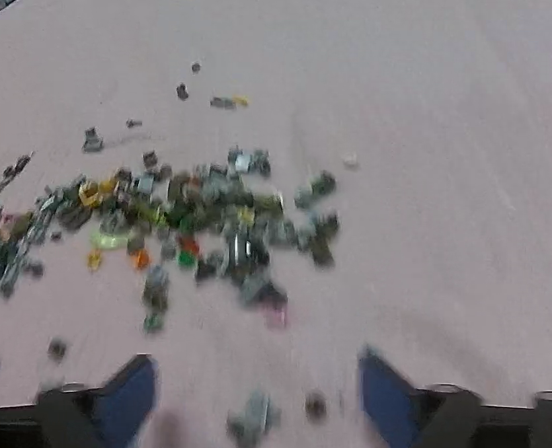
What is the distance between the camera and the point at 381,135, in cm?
Estimated at 29.8 centimeters.
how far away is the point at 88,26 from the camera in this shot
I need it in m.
Roughly 0.553 meters from the viewpoint.
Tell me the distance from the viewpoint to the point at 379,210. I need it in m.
0.248 meters from the camera.
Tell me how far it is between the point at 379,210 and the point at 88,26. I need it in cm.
approx 48.5 centimeters
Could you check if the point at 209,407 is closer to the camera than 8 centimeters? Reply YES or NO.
NO
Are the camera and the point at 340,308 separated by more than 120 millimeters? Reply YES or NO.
YES
